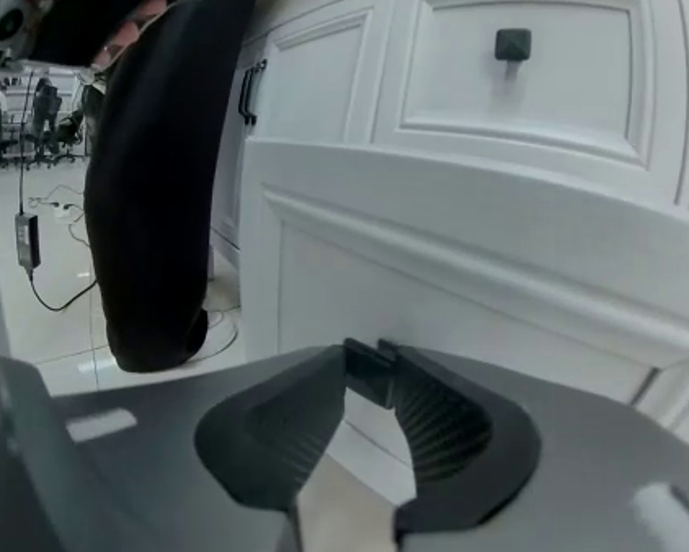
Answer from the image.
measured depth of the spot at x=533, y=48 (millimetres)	114
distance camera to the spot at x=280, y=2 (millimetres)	284
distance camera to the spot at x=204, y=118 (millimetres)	322
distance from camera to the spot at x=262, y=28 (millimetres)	333
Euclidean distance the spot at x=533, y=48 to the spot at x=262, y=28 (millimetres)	502
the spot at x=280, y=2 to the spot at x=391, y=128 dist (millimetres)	394
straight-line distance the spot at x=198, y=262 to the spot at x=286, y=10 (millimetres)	491
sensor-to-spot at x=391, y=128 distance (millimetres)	226
